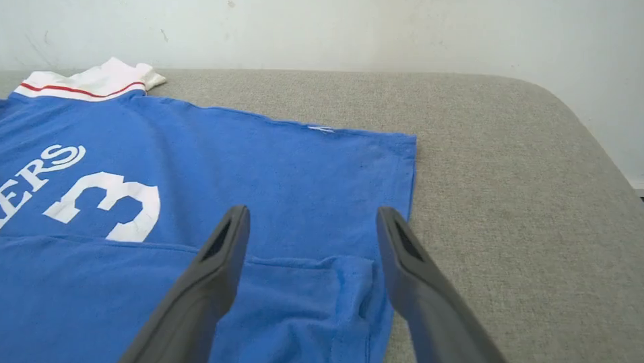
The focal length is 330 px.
Q1. How far away does the spot at [77, 133] sit from the point where this was shot? Answer in m. Format: JSON
A1. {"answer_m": 0.312}

Q2. For this image, determine the depth of the spot at [164, 331]. Answer in m. Format: JSON
A2. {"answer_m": 0.063}

Q3. From this vantage point, how far off is the spot at [428, 52]? Answer in m. Format: JSON
A3. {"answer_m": 0.518}

Q4. The spot at [432, 169] vs the spot at [562, 113], which is nearer the lens? Format: JSON
A4. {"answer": "spot at [432, 169]"}

Q5. Distance of the spot at [545, 134] from the lens? Answer in m. Format: JSON
A5. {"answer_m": 0.327}

Q6. What's the distance from my viewpoint to the spot at [263, 303]? Answer in m. Format: JSON
A6. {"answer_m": 0.188}

Q7. Q: distance between the spot at [432, 169] and the spot at [545, 134]? Answer in m. Format: JSON
A7. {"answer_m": 0.139}

